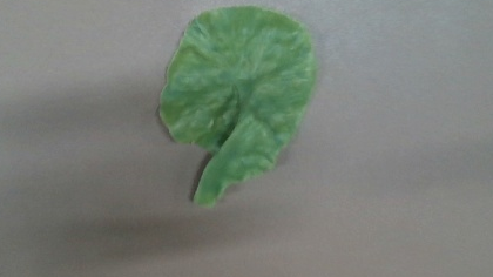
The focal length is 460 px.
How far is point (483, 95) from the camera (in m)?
0.333
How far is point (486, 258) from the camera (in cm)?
36.3
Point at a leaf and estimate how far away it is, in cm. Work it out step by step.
Pixel: (242, 71)
Opposite edges: (167, 79), (295, 131)
Apparent size = sqrt((295 - 167)^2 + (131 - 79)^2) = 138 px
Physical size: about 10.1 cm
Distance from the camera = focal length * physical size / apparent size = 460 * 10.1 / 138 = 33.7 cm
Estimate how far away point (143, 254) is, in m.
0.359
